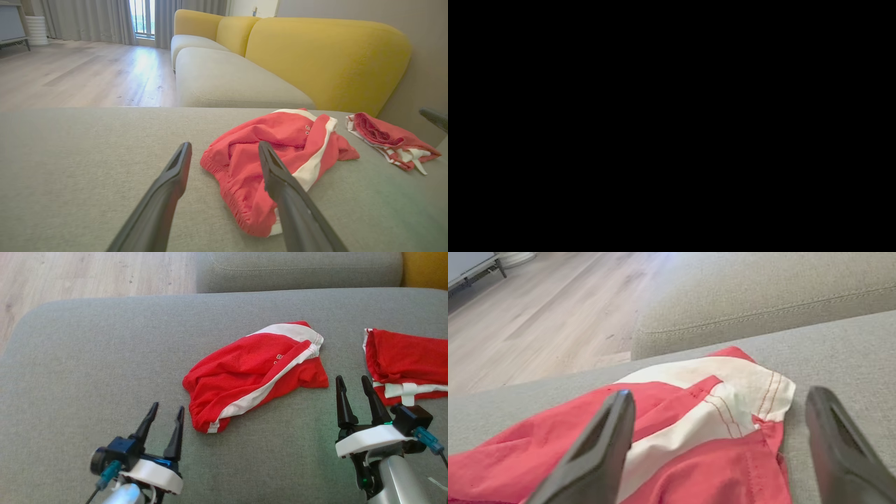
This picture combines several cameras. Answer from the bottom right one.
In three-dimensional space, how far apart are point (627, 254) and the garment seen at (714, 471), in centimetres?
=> 251.0 cm.
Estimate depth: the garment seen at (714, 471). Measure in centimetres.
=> 20.5 cm.
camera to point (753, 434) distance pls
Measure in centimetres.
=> 22.5 cm.
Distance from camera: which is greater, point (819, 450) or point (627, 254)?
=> Point (627, 254).
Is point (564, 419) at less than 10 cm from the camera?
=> No.
